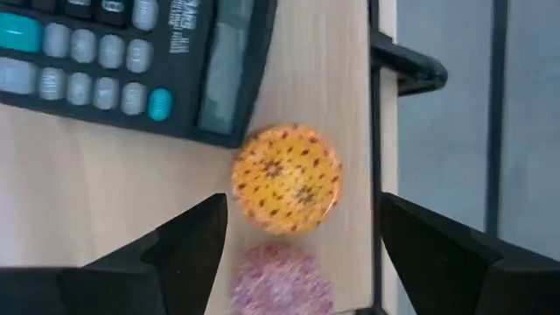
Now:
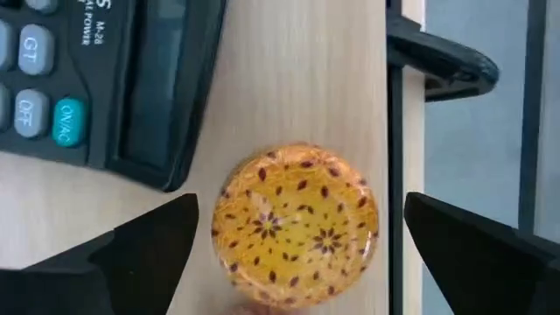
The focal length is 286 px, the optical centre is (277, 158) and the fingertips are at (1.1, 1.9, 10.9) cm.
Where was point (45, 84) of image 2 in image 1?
[145, 78]
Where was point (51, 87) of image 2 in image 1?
[149, 80]
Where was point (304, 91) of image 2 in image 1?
[311, 84]
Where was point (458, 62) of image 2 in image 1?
[419, 67]
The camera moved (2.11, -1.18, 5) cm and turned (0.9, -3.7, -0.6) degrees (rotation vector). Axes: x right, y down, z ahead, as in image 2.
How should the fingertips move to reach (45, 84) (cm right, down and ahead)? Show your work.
Same point in image 1: (145, 78)
Lens distortion: small
With the camera's turn undone = (145, 78) rotated by (-0.9, 3.7, 0.6) degrees = (168, 84)
Disparity in x = 168 − 45 = 123 px
Pixels from centre = 168 − 277 = -109 px
Depth = (focal length × move right − pixels from centre × move ahead) ÷ disparity = (286 × 2.11 − (-109) × 5) ÷ 123 = (603.46 − (-545)) ÷ 123 = 1148.46 ÷ 123 = 9.3 cm
Right of the camera = (x − centre x) × depth ÷ focal length = (45 − 277) × 9.3 ÷ 286 = -7.5 cm
Down from the camera = (y − centre y) × depth ÷ focal length = (84 − 158) × 9.3 ÷ 286 = -2.4 cm
From the fingertips = (right, down, depth) − fingertips = (-7.5, -2.4, 9.3) − (1.1, 1.9, 10.9) = (-8.6, -4.3, -1.6) cm
Between the fingers? no
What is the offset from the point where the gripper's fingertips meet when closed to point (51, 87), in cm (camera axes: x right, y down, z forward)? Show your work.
Same point in image 1: (149, 80)
Lens distortion: small
With the camera's turn undone = (149, 80) rotated by (-0.9, 3.7, 0.6) degrees = (172, 86)
Disparity in x = 172 − 51 = 121 px
Pixels from centre = 172 − 277 = -105 px
Depth = (focal length × move right − pixels from centre × move ahead) ÷ disparity = (286 × 2.11 − (-105) × 5) ÷ 121 = (603.46 − (-525)) ÷ 121 = 1128.46 ÷ 121 = 9.3 cm
Right of the camera = (x − centre x) × depth ÷ focal length = (51 − 277) × 9.3 ÷ 286 = -7.3 cm
Down from the camera = (y − centre y) × depth ÷ focal length = (87 − 158) × 9.3 ÷ 286 = -2.3 cm
From the fingertips = (right, down, depth) − fingertips = (-7.3, -2.3, 9.3) − (1.1, 1.9, 10.9) = (-8.4, -4.2, -1.6) cm
Between the fingers? no
